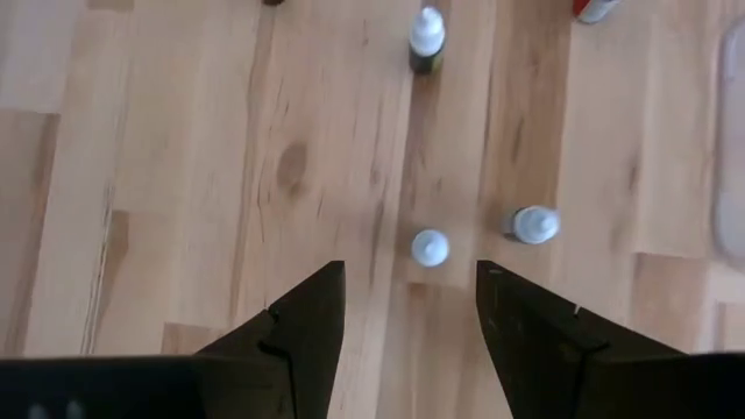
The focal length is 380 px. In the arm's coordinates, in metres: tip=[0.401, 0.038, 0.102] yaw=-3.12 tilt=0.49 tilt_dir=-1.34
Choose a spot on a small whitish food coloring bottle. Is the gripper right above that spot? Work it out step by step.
Small whitish food coloring bottle: pixel (533, 225)
Going straight down, the gripper lands at: (414, 264)
Gap right in the image ≈ 0.054 m
Gap up in the image ≈ 0.019 m
Image right, in the arm's axes = (cos(yaw), sin(yaw)) = (cos(-3.12), sin(-3.12)) = (-1.000, -0.022)
Image up, in the arm's axes = (-sin(yaw), cos(yaw)) = (0.022, -1.000)
Move = gap right · image right + gap up · image up = 0.054 · (-1.000, -0.022) + 0.019 · (0.022, -1.000) = (-0.054, -0.020) m
Goal = tip + move = (0.401, 0.038) + (-0.054, -0.020) = (0.347, 0.018) m
Distance to move = √((-0.054)² + (-0.020)²) = 0.058 m
Lined up (within 0.02 m)? 0.058 ≥ 0.02, so no
